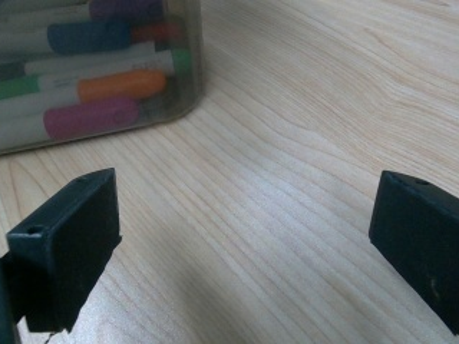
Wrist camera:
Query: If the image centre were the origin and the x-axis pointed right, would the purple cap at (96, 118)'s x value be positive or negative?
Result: negative
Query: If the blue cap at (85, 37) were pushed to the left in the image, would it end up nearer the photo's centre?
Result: no
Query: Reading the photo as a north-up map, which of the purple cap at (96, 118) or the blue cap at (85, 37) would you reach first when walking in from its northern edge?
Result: the blue cap
